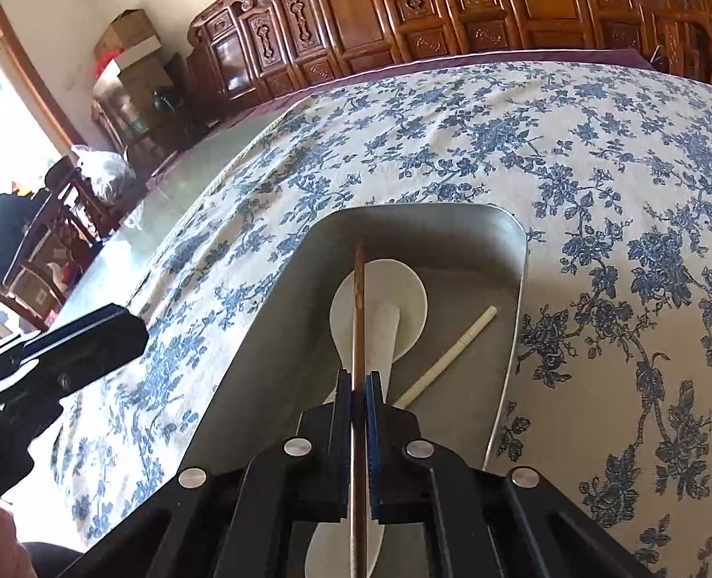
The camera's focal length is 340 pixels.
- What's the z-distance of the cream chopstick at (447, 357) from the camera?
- around 0.167 meters
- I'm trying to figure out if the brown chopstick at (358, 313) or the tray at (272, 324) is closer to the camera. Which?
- the brown chopstick
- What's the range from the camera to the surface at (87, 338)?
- around 0.089 meters
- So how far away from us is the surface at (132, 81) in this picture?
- around 1.260 meters
